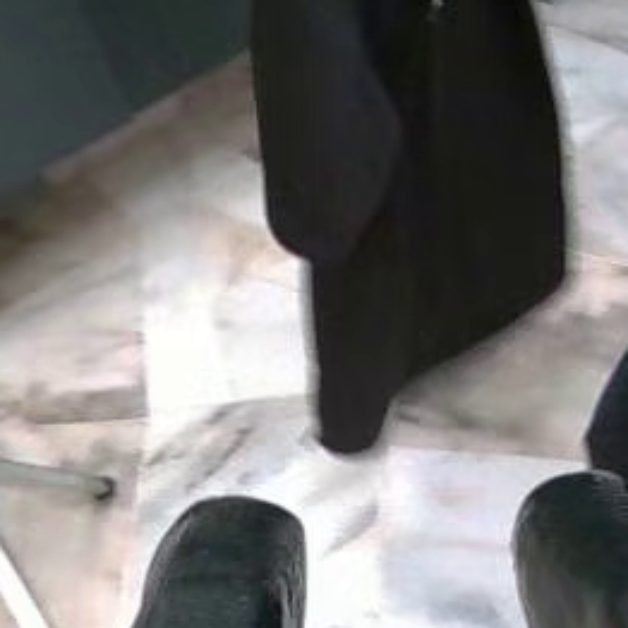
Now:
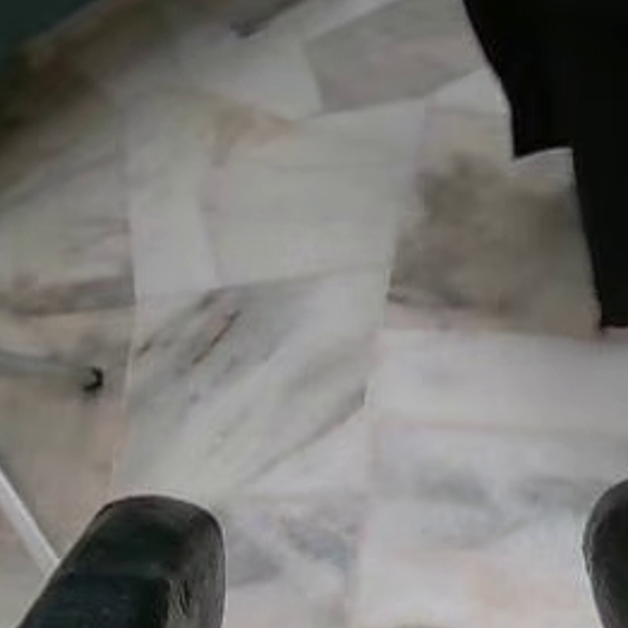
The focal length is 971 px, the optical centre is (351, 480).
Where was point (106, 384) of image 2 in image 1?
[117, 494]
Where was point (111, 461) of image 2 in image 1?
[122, 569]
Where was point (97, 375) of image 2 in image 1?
[108, 484]
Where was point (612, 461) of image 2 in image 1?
hidden
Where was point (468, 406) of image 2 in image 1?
[480, 526]
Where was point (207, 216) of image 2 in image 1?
[221, 332]
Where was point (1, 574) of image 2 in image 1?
out of view
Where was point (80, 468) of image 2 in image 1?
[90, 578]
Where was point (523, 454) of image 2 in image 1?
hidden
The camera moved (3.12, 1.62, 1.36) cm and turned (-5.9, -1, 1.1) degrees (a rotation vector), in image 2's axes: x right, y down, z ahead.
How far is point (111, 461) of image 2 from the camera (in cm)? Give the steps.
Match in image 1: (122, 569)
Lens distortion: small
Without the rotation = (122, 569) rotated by (5.9, 1, -1.1) degrees = (142, 473)
Parallax in x = 142 - 111 = 31 px
Pixels from centre = 142 - 351 = -209 px
Depth = (focal length * move right - pixels from centre * move ahead) / parallax = (971 * 3.12 - (-209) * 1.36) / 31 = (3029.52 - (-284.24)) / 31 = 3313.76 / 31 = 106.9 cm
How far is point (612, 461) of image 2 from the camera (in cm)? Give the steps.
Match in image 1: hidden, so can't triangulate
Depth ~ 87.2 cm
